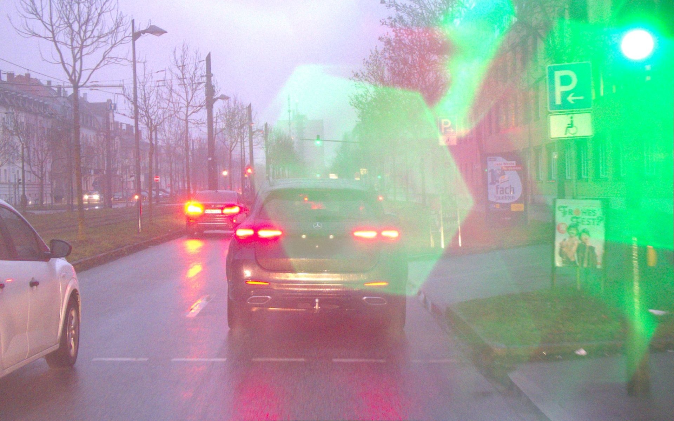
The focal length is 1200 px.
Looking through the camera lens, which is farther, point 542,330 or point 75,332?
point 542,330

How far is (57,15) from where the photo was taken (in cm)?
2973

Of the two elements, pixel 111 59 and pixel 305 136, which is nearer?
pixel 305 136

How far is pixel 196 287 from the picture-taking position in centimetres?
1144

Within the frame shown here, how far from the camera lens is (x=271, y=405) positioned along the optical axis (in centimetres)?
1138

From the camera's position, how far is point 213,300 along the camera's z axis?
11443 millimetres

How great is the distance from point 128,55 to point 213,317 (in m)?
20.2

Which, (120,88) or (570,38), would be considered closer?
(570,38)

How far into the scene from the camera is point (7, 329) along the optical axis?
777cm

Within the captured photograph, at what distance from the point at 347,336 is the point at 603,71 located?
18.6 feet

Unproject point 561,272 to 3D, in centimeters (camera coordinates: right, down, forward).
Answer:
(287, 84, 1522)

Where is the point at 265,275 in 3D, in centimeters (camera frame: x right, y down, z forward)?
(-67, 66, 1153)

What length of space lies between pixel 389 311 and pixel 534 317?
5.66 feet

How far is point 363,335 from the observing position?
11511 mm

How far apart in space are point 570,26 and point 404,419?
6106mm

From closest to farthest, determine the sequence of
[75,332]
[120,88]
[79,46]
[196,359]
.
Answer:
[75,332]
[196,359]
[79,46]
[120,88]

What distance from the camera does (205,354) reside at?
11.3m

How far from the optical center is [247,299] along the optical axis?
1149 centimetres

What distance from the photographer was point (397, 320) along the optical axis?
11499 mm

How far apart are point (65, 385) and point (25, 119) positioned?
6235 centimetres

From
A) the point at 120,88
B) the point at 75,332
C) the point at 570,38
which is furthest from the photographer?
the point at 120,88

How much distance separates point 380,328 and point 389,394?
0.63m

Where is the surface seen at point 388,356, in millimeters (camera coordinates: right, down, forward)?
(511, 1418, 11386)
